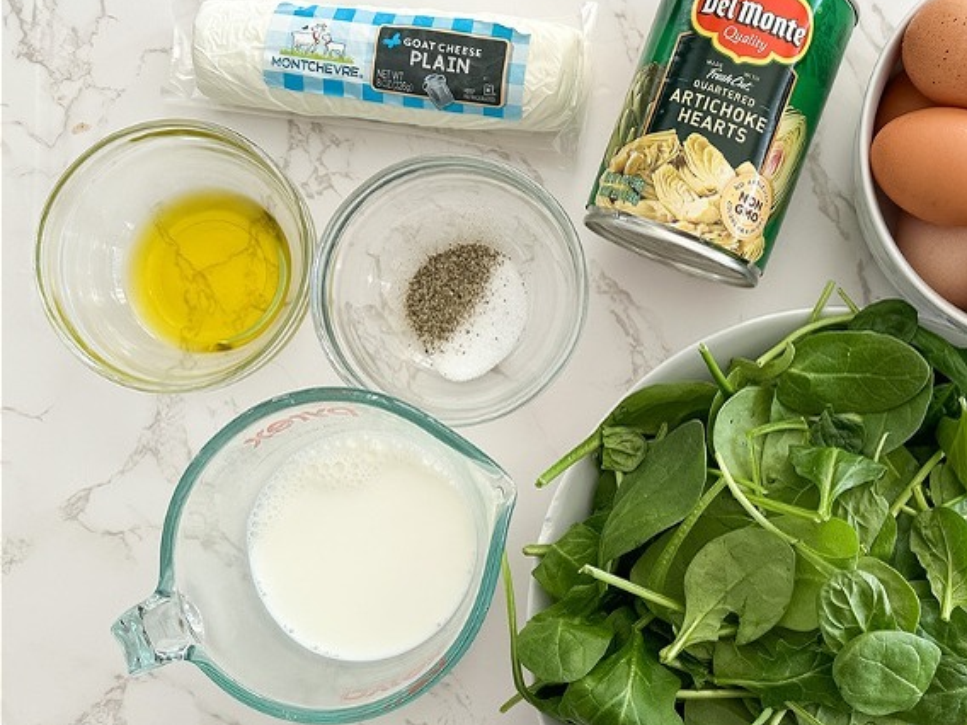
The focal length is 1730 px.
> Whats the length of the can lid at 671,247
7.1 cm
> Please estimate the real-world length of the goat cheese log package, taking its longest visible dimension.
16.1 cm
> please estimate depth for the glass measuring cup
66.0 cm
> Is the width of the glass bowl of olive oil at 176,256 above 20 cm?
no
